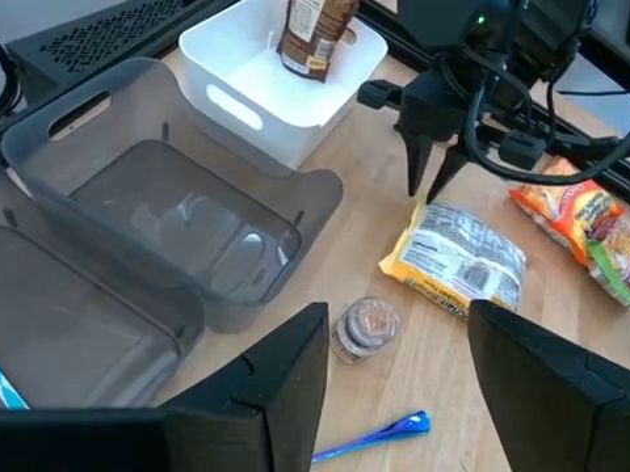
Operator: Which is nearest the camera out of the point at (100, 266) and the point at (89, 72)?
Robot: the point at (100, 266)
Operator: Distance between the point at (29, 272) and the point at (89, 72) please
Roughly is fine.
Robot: 193 millimetres
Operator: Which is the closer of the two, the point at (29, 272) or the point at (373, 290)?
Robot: the point at (29, 272)
